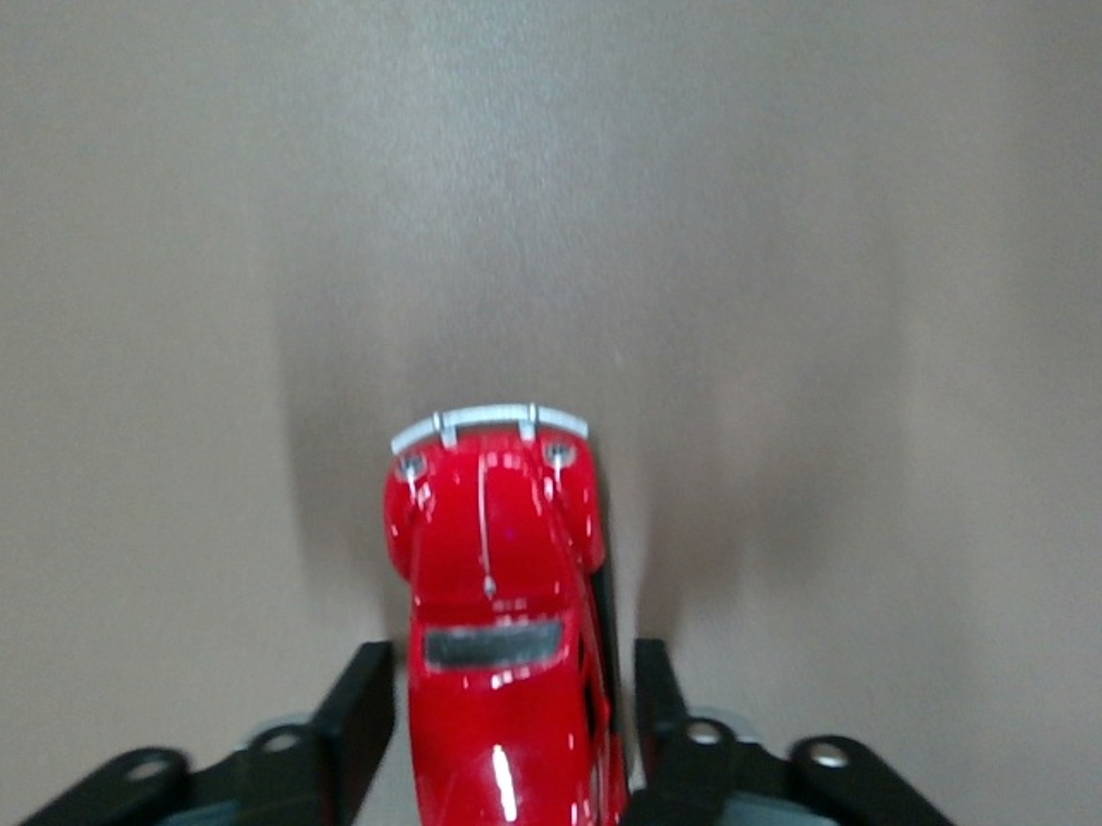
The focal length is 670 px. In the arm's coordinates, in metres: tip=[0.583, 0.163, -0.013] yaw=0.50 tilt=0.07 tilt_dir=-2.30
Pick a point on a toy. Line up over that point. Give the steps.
Toy: at (491, 508)
Spot straight below the gripper: (514, 672)
Gap right in the image: about 0.001 m
Gap up in the image: about 0.047 m
Image right, in the arm's axes = (cos(yaw), sin(yaw)) = (cos(0.50), sin(0.50)) = (0.878, 0.479)
Image up, in the arm's axes = (-sin(yaw), cos(yaw)) = (-0.479, 0.878)
Move = gap right * image right + gap up * image up = 0.001 * (0.878, 0.479) + 0.047 * (-0.479, 0.878) = (-0.022, 0.042) m
Target = tip + move = (0.583, 0.163) + (-0.022, 0.042) = (0.561, 0.205) m
Distance to move = sqrt((-0.022)^2 + 0.042^2) = 0.047 m
Lined up to begin with (within 0.02 m)? 0.047 >= 0.02, so no
